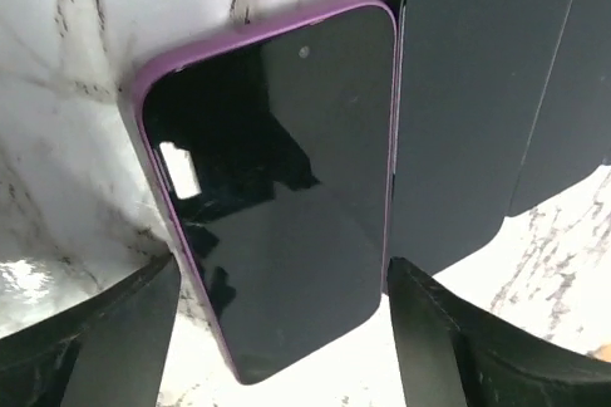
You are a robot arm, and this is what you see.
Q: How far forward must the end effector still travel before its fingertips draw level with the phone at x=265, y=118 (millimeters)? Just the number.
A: 17
